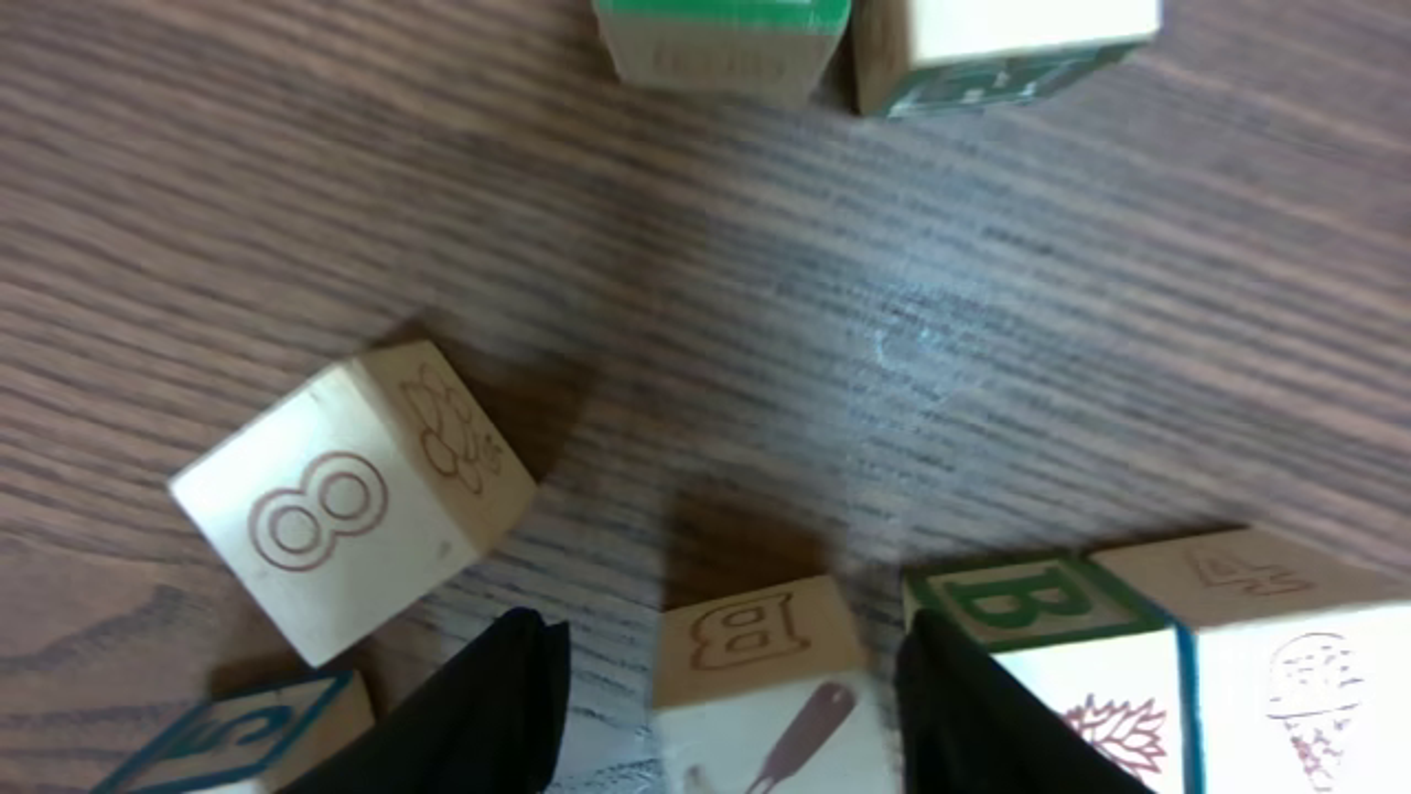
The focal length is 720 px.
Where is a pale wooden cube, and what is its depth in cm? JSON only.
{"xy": [364, 488], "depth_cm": 9.1}
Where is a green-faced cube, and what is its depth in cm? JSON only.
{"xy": [1074, 636], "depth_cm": 9.6}
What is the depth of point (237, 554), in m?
0.092
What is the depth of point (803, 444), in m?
0.121
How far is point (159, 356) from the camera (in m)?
0.119
